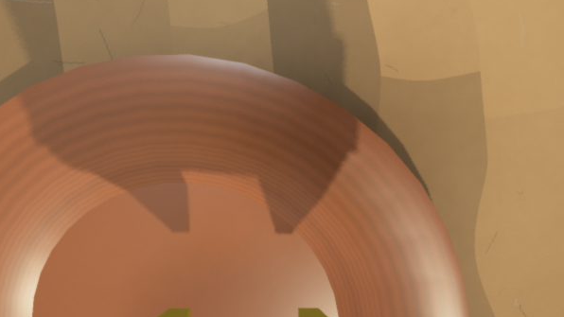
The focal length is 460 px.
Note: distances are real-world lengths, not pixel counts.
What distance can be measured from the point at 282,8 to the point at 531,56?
0.079 metres

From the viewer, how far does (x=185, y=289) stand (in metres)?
0.154

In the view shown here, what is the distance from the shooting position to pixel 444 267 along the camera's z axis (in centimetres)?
14.1

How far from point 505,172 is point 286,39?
0.271ft

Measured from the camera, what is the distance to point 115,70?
0.437 feet

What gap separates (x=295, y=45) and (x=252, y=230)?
60 millimetres

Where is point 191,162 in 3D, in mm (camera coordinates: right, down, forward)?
(-28, 1, 144)

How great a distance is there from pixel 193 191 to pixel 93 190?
0.031 m

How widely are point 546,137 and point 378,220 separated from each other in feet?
0.201

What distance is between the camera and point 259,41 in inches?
5.71

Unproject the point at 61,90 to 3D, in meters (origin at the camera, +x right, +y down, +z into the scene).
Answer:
(-0.064, -0.020, 0.135)

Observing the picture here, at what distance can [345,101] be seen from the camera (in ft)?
0.483

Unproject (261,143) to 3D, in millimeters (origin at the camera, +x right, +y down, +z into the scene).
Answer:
(-6, -5, 139)

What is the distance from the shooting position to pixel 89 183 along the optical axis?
0.145 meters

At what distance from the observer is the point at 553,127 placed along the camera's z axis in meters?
0.147

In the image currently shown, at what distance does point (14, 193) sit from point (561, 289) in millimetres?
179

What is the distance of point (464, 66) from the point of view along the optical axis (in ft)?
0.476

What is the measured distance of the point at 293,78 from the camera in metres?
0.147
